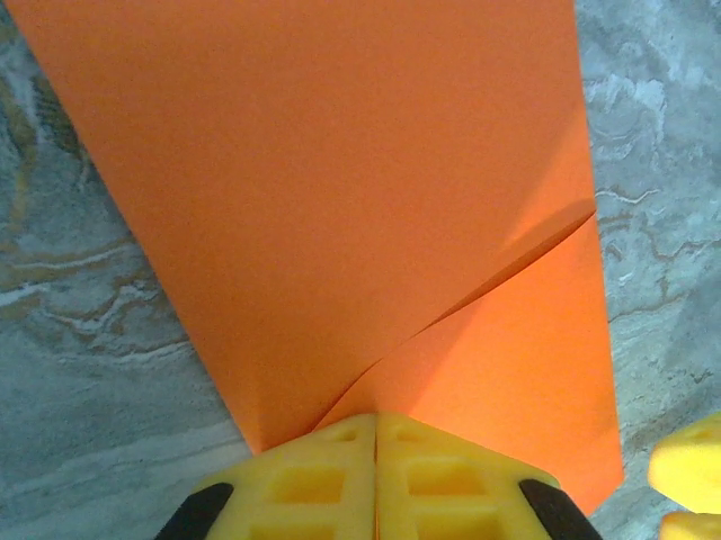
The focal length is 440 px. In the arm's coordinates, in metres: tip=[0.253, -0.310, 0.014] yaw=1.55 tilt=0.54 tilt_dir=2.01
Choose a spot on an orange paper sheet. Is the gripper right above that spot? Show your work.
Orange paper sheet: pixel (352, 186)
Where the gripper would land: (371, 435)
Gap right in the image ≈ -0.004 m
Gap up in the image ≈ 0.052 m
Image right, in the arm's axes = (cos(yaw), sin(yaw)) = (cos(1.55), sin(1.55)) = (0.021, 1.000)
Image up, in the arm's axes = (-sin(yaw), cos(yaw)) = (-1.000, 0.021)
Move = gap right × image right + gap up × image up = -0.004 × (0.021, 1.000) + 0.052 × (-1.000, 0.021) = (-0.052, -0.003) m
Target = tip + move = (0.253, -0.310) + (-0.052, -0.003) = (0.201, -0.313) m
Length of the move = √((-0.052)² + (-0.003)²) = 0.052 m
Lined up (within 0.02 m)? 0.052 ≥ 0.02, so no
